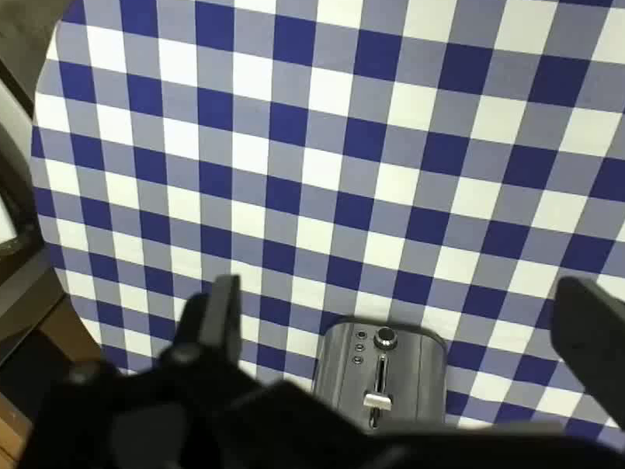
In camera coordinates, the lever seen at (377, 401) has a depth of 57.8 centimetres.
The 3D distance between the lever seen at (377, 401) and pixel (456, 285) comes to 16.7 centimetres.
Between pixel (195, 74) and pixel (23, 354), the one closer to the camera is pixel (195, 74).
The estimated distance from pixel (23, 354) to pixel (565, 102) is 105.3 centimetres.
